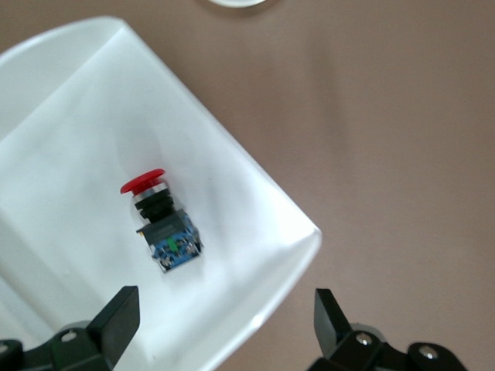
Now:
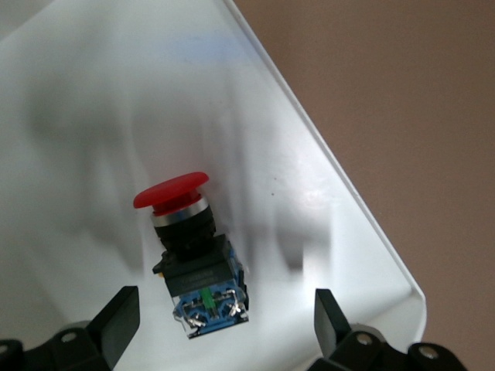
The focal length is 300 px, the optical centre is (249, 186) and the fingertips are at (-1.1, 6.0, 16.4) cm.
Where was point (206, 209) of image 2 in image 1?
[166, 189]
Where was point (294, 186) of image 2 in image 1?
[223, 173]
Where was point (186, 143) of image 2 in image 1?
[151, 153]
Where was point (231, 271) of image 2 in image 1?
[184, 224]
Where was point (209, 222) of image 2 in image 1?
[168, 196]
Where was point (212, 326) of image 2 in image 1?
[178, 263]
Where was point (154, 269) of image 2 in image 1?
[136, 230]
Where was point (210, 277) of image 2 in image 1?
[171, 229]
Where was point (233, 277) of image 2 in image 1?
[185, 228]
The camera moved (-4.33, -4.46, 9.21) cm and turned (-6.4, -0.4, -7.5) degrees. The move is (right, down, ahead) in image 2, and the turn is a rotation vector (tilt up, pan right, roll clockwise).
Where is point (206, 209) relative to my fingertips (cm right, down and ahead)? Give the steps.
Same point in image 1: (166, 189)
Lens distortion: small
With the camera's turn undone = (166, 189) rotated by (6.4, 0.4, 7.5) degrees = (170, 145)
Disparity in y = 145 - 209 = -64 px
Pixels from centre = 145 - 186 = -41 px
Depth = (focal length × move down - pixels from centre × move ahead) / disparity = (300 × (-4.46) - (-41) × 9.21) / (-64) = (-1338 - (-377.61)) / (-64) = -960.39 / (-64) = 15.0 cm
Right of the camera = (x - centre x) × depth / focal length = (206 - 249) × 15.0 / 300 = -2.1 cm
Down from the camera = (y - centre y) × depth / focal length = (209 - 186) × 15.0 / 300 = 1.1 cm
From the fingertips = (right, down, depth) - fingertips = (-2.1, 1.1, 15.0) - (-1.1, 6.0, 16.4) = (-1.0, -4.9, -1.4) cm
Between the fingers? no
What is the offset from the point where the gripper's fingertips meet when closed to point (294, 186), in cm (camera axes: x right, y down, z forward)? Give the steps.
Same point in image 1: (223, 173)
Lens distortion: small
With the camera's turn undone = (223, 173) rotated by (6.4, 0.4, 7.5) degrees = (229, 136)
Disparity in x = 229 - 294 = -65 px
Pixels from centre = 229 - 249 = -20 px
Depth = (focal length × move right - pixels from centre × move ahead) / disparity = (300 × (-4.33) - (-20) × 9.21) / (-65) = (-1299 - (-184.2)) / (-65) = -1114.8 / (-65) = 17.2 cm
Right of the camera = (x - centre x) × depth / focal length = (294 - 249) × 17.2 / 300 = 2.6 cm
Down from the camera = (y - centre y) × depth / focal length = (186 - 186) × 17.2 / 300 = 0.0 cm
From the fingertips = (right, down, depth) - fingertips = (2.6, 0.0, 17.2) - (-1.1, 6.0, 16.4) = (3.7, -6.0, 0.8) cm
Between the fingers? no
